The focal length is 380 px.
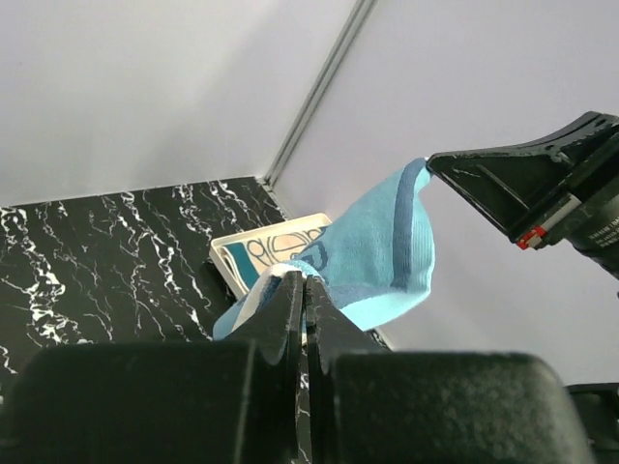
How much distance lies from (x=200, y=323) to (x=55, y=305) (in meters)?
0.241

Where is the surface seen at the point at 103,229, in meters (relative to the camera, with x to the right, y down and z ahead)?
(-0.420, -0.012, 0.756)

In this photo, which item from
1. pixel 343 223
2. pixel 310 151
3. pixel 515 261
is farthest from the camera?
pixel 310 151

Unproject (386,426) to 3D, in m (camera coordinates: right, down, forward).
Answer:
(0.006, 0.015, 0.030)

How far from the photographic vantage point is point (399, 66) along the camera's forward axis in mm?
825

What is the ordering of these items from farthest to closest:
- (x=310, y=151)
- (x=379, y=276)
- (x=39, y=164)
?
(x=310, y=151)
(x=39, y=164)
(x=379, y=276)

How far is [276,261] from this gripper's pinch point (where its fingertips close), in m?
0.715

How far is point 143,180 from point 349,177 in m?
0.499

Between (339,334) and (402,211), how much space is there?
0.189m

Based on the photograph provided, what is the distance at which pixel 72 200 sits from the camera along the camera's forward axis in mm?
766

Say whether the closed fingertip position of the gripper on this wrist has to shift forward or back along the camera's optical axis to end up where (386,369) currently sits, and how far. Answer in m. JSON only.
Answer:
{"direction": "back", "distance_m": 0.116}

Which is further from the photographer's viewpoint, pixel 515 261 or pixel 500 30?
pixel 515 261

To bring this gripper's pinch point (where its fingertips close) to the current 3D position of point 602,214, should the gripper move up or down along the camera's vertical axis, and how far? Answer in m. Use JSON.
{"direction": "up", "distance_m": 0.034}

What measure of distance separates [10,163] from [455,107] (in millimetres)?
832

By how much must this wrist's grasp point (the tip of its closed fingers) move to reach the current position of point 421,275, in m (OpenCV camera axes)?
(0.069, 0.005, 0.079)

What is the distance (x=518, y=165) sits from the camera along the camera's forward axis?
27.1 centimetres

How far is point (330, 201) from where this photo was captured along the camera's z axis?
1.040m

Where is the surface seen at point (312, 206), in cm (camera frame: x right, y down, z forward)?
(0.5, -8.4, 108.9)

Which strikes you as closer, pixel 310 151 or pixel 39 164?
pixel 39 164

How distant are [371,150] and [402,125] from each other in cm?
9.9

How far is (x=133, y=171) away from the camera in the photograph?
0.821 meters

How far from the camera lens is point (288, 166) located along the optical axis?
111.3 centimetres

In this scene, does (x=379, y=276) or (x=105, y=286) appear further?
(x=105, y=286)

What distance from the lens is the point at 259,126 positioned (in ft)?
3.151

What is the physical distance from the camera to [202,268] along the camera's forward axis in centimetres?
80.8

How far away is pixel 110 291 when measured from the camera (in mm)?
679

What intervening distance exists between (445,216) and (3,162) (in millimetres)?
842
